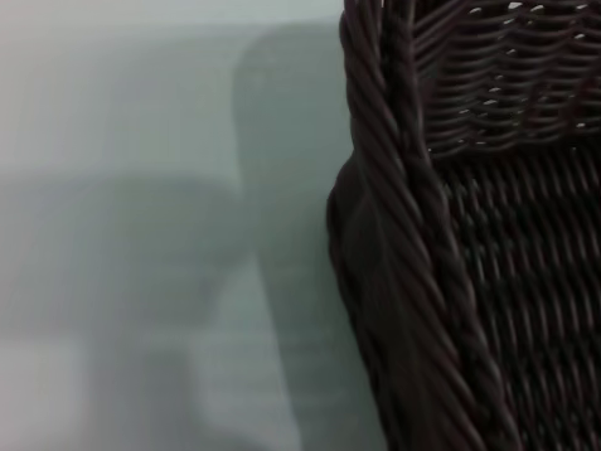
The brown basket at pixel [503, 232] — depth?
It's about 323 mm away.

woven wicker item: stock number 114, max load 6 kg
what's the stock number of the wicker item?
114

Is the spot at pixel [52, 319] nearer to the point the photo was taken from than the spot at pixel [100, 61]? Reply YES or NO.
YES

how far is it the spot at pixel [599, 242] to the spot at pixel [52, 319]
225 mm or so.

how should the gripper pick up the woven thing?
by its thick braided rim, gently

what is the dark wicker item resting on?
it's sitting on a pale, smooth surface.

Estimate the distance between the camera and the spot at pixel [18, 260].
Maybe 268 mm.

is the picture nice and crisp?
no, it's rather soft and blurry, especially over the pale surface.

